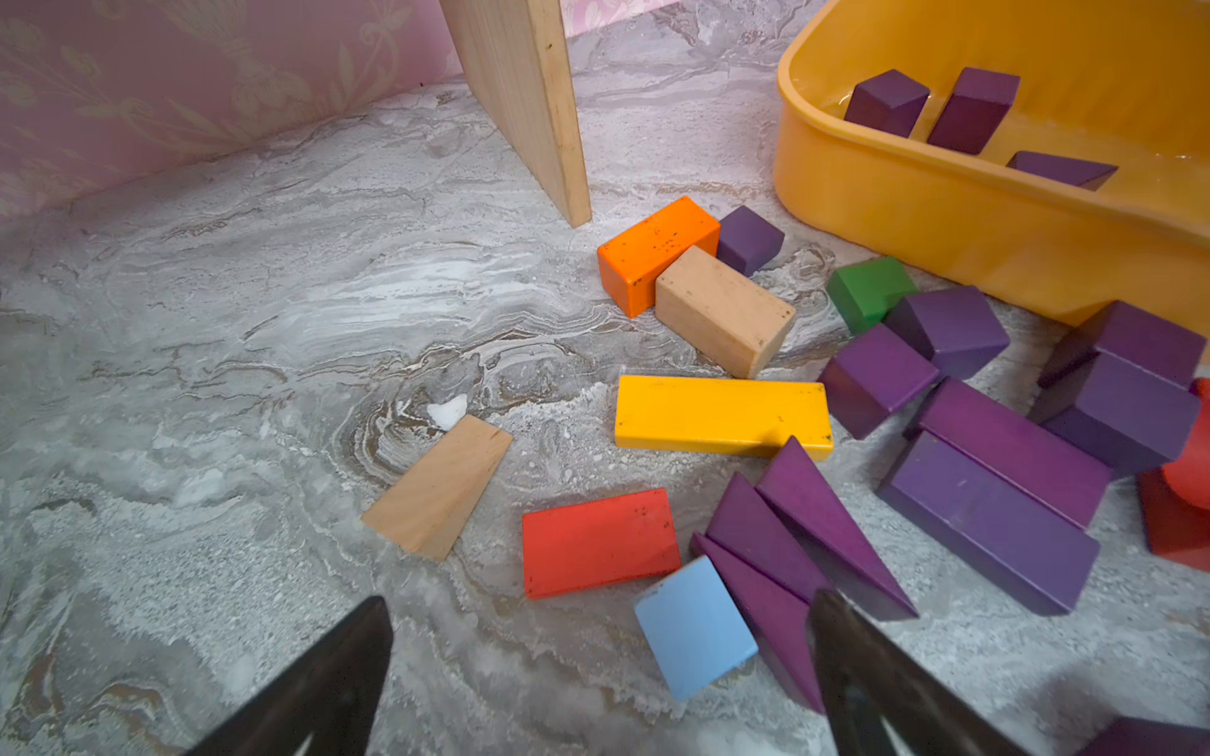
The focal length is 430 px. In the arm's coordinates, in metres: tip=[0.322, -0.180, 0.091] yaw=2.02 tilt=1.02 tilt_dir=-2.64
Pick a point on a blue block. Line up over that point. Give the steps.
Blue block: at (699, 636)
Where the gripper would land: (620, 627)
Gap right in the image ≈ 0.027 m
Gap up in the image ≈ -0.004 m
Image right, in the arm's axes = (cos(yaw), sin(yaw)) = (cos(2.02), sin(2.02)) = (-0.434, 0.901)
Image up, in the arm's axes = (-sin(yaw), cos(yaw)) = (-0.901, -0.434)
Move = gap right · image right + gap up · image up = 0.027 · (-0.434, 0.901) + (-0.004) · (-0.901, -0.434) = (-0.008, 0.026) m
Goal = tip + move = (0.322, -0.180) + (-0.008, 0.026) = (0.314, -0.154) m
Length of the move = √((-0.008)² + 0.026²) = 0.027 m
Lined up to begin with (within 0.02 m)? 0.027 ≥ 0.02, so no
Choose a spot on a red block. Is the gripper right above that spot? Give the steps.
Red block: at (590, 544)
Where the gripper would land: (620, 627)
Gap right in the image ≈ -0.010 m
Gap up in the image ≈ 0.026 m
Image right, in the arm's axes = (cos(yaw), sin(yaw)) = (cos(2.02), sin(2.02)) = (-0.434, 0.901)
Image up, in the arm's axes = (-sin(yaw), cos(yaw)) = (-0.901, -0.434)
Move = gap right · image right + gap up · image up = -0.010 · (-0.434, 0.901) + 0.026 · (-0.901, -0.434) = (-0.019, -0.020) m
Goal = tip + move = (0.322, -0.180) + (-0.019, -0.020) = (0.303, -0.200) m
Length of the move = √((-0.019)² + (-0.020)²) = 0.028 m
Lined up (within 0.02 m)? 0.028 ≥ 0.02, so no
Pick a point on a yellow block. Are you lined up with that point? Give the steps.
Yellow block: at (720, 416)
Where the gripper would land: (620, 627)
Gap right in the image ≈ 0.047 m
Gap up in the image ≈ 0.074 m
Image right, in the arm's axes = (cos(yaw), sin(yaw)) = (cos(2.02), sin(2.02)) = (-0.434, 0.901)
Image up, in the arm's axes = (-sin(yaw), cos(yaw)) = (-0.901, -0.434)
Move = gap right · image right + gap up · image up = 0.047 · (-0.434, 0.901) + 0.074 · (-0.901, -0.434) = (-0.087, 0.010) m
Goal = tip + move = (0.322, -0.180) + (-0.087, 0.010) = (0.235, -0.170) m
Length of the move = √((-0.087)² + 0.010²) = 0.088 m
Lined up (within 0.02 m)? 0.088 ≥ 0.02, so no
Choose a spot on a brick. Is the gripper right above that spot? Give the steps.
Brick: at (876, 373)
Where the gripper would land: (620, 627)
Gap right in the image ≈ 0.107 m
Gap up in the image ≈ 0.082 m
Image right, in the arm's axes = (cos(yaw), sin(yaw)) = (cos(2.02), sin(2.02)) = (-0.434, 0.901)
Image up, in the arm's axes = (-sin(yaw), cos(yaw)) = (-0.901, -0.434)
Move = gap right · image right + gap up · image up = 0.107 · (-0.434, 0.901) + 0.082 · (-0.901, -0.434) = (-0.120, 0.061) m
Goal = tip + move = (0.322, -0.180) + (-0.120, 0.061) = (0.202, -0.119) m
Length of the move = √((-0.120)² + 0.061²) = 0.135 m
Lined up (within 0.02 m)? 0.135 ≥ 0.02, so no
